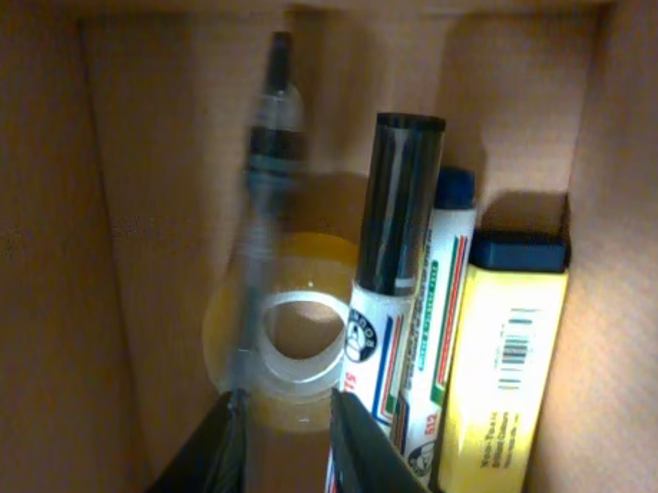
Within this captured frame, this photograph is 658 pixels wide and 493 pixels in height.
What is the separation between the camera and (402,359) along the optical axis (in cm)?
11.9

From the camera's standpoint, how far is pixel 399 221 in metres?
0.104

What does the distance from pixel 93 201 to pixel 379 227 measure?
8.0 cm

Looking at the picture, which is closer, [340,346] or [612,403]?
[612,403]

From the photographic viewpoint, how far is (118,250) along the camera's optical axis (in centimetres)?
13.6

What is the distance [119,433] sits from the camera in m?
0.144

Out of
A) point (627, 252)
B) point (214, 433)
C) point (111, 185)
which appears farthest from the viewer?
point (111, 185)

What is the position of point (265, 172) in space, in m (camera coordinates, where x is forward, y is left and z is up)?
(0.126, 0.017, 0.020)

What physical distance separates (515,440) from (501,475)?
0.013m

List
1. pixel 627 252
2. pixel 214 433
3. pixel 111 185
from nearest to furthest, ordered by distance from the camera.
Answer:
1. pixel 214 433
2. pixel 627 252
3. pixel 111 185

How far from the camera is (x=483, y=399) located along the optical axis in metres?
0.136

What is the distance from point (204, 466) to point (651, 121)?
107 millimetres

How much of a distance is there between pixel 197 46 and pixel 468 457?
140 millimetres

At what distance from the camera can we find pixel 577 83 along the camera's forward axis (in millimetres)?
122

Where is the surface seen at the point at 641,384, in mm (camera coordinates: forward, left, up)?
(103, -66, -29)

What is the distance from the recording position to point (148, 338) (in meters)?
0.146

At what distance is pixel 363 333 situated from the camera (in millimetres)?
113

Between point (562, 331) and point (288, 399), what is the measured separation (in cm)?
7.9

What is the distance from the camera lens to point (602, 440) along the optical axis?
0.380 ft

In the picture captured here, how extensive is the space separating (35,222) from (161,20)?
0.060 m

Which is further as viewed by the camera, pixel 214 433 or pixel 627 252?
pixel 627 252

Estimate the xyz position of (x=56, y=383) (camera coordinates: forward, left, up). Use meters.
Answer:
(0.111, 0.068, -0.034)
